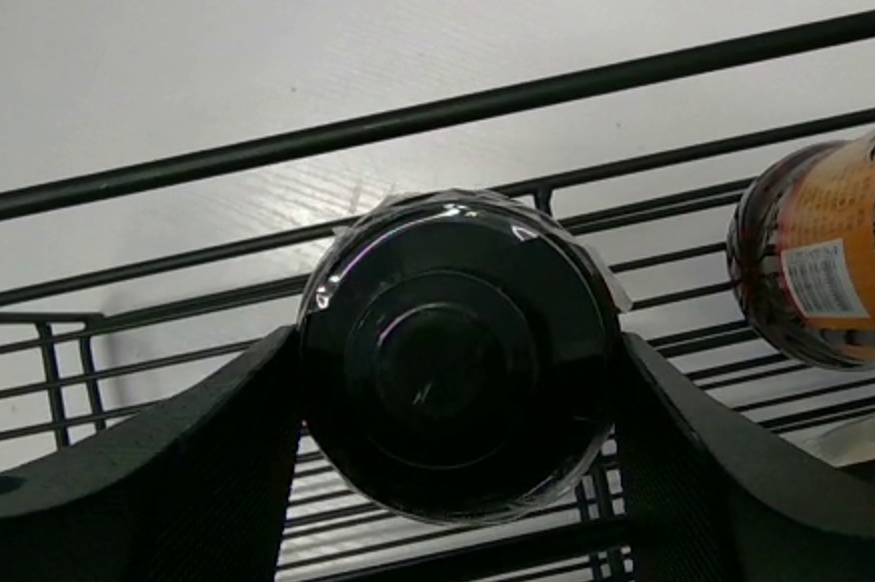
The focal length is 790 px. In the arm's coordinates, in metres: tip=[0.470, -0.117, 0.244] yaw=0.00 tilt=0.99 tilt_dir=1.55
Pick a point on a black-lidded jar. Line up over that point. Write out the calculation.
Black-lidded jar: pixel (459, 321)
Where the gripper would land: (458, 343)
Gap right in the picture: about 0.000 m
Gap up in the picture: about 0.004 m
Picture right, in the arm's axes = (cos(yaw), sin(yaw)) = (cos(0.00), sin(0.00)) = (1.000, 0.000)
Picture up, in the arm's axes = (-sin(yaw), cos(yaw)) = (0.000, 1.000)
Move = gap right * picture right + gap up * picture up = 0.000 * (1.000, 0.000) + 0.004 * (0.000, 1.000) = (0.000, 0.004) m
Target = tip + move = (0.470, -0.117) + (0.000, 0.004) = (0.470, -0.113) m
Distance to move = sqrt(0.000^2 + 0.004^2) = 0.004 m
Lined up before moving (within 0.02 m)? 0.004 < 0.02, so yes
